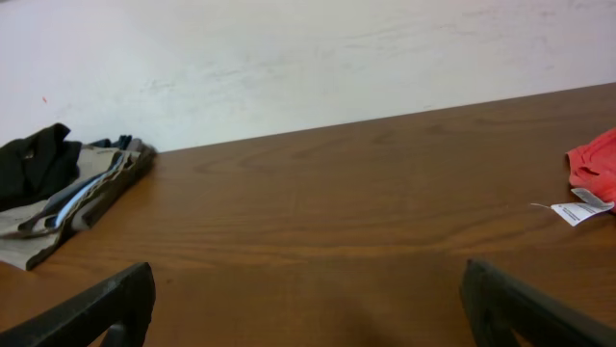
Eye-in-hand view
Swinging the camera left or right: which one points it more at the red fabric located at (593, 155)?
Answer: right
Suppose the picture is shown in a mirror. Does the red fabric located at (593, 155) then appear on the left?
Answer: yes
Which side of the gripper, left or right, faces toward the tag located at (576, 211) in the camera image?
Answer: right
